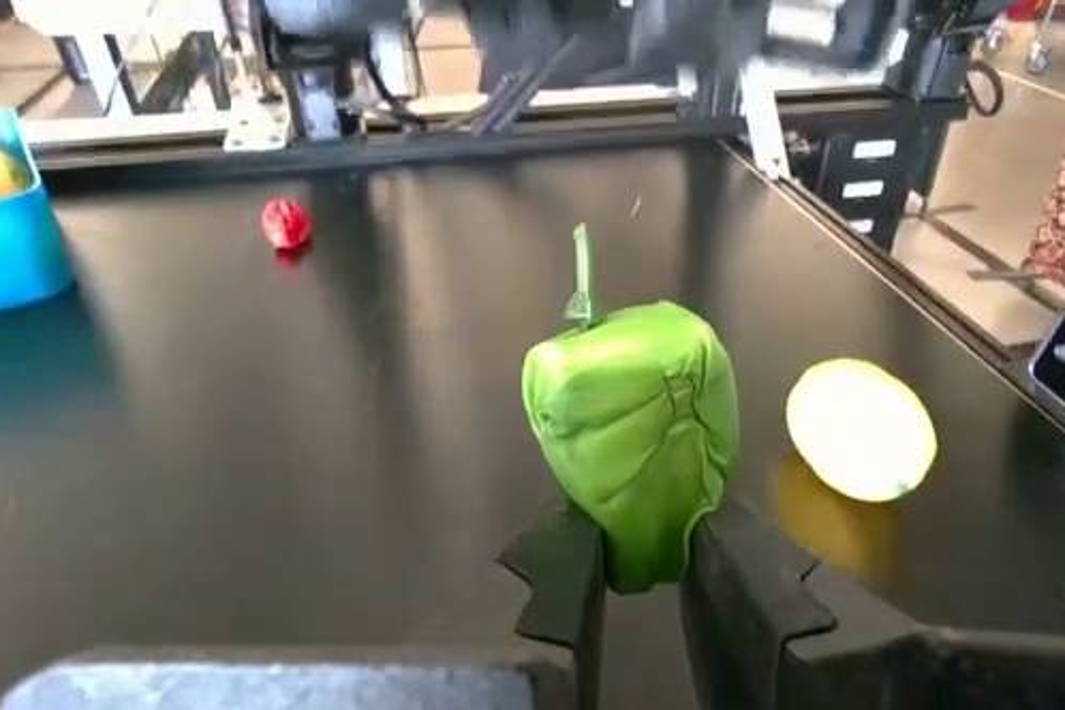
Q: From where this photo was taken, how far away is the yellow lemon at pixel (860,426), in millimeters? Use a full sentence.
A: The camera sees the yellow lemon at pixel (860,426) at a depth of 277 millimeters.
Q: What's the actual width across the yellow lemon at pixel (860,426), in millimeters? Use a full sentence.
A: A gripper closing on the yellow lemon at pixel (860,426) needs an opening of about 61 millimeters.
